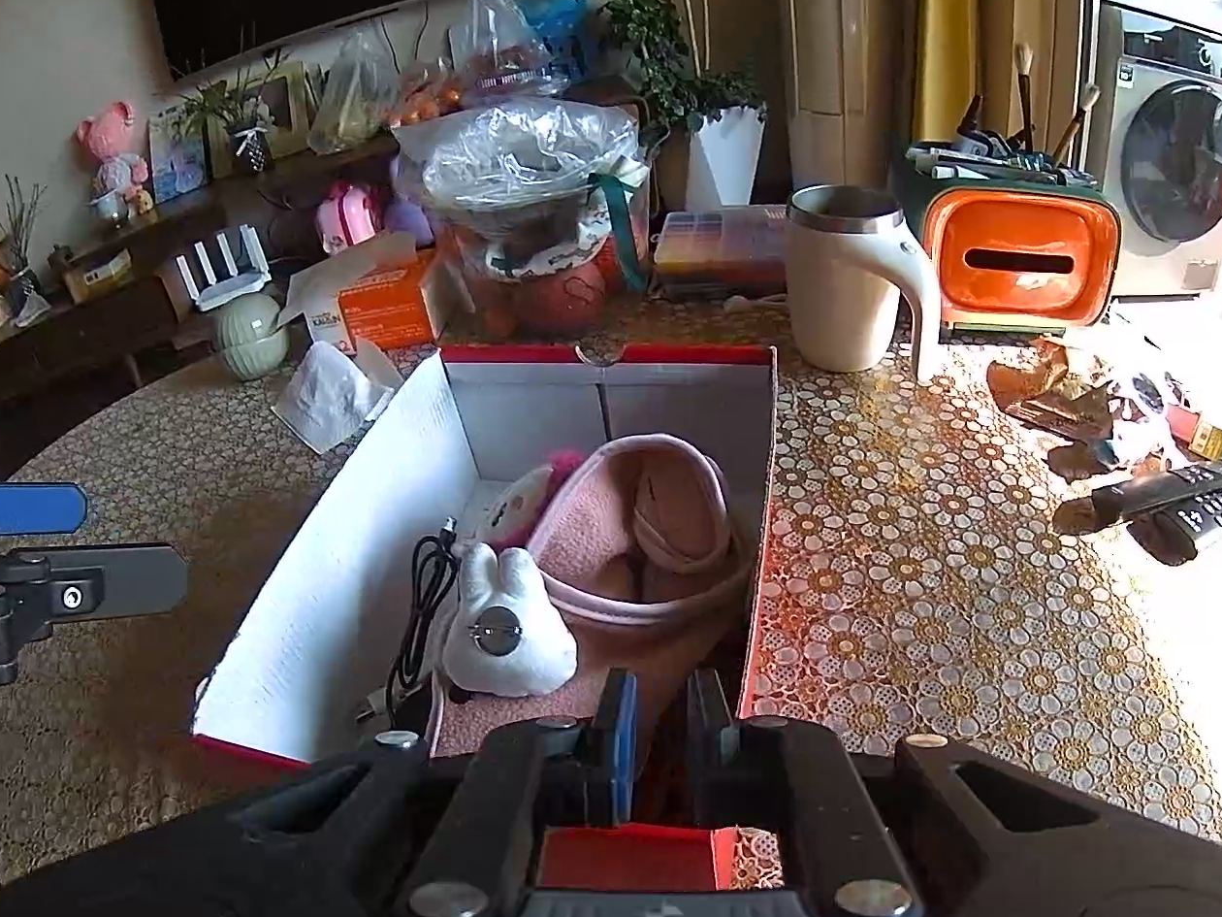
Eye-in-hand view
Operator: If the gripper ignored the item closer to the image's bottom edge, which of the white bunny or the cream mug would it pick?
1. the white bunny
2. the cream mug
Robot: 2
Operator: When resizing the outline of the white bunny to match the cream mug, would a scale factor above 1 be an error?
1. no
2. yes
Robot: 1
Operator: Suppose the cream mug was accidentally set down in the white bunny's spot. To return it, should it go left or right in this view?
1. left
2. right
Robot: 2
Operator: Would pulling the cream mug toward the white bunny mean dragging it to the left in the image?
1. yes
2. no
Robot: 1
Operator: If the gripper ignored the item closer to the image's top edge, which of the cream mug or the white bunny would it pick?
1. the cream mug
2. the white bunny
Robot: 2
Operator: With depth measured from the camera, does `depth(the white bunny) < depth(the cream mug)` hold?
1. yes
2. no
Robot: 1
